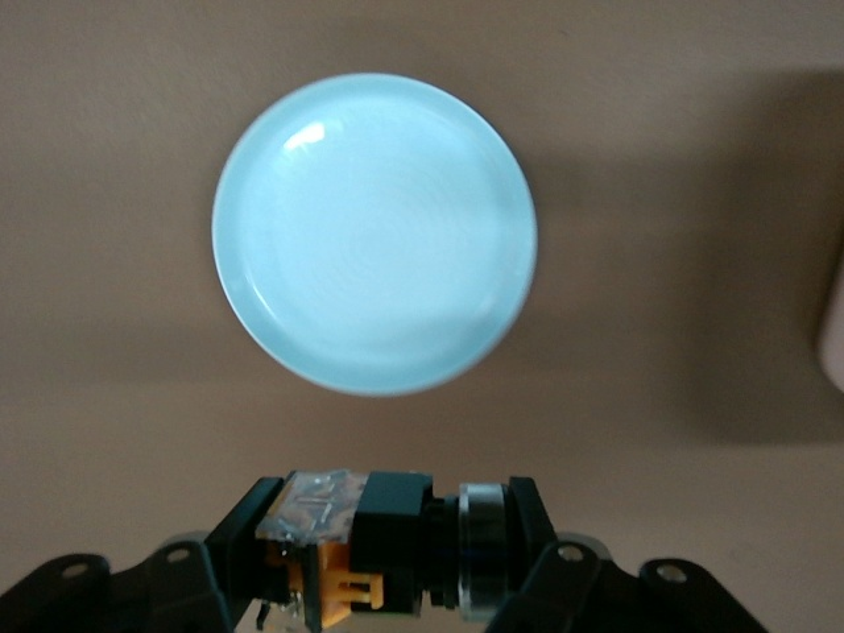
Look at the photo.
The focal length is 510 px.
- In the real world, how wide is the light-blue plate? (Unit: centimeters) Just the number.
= 18.5
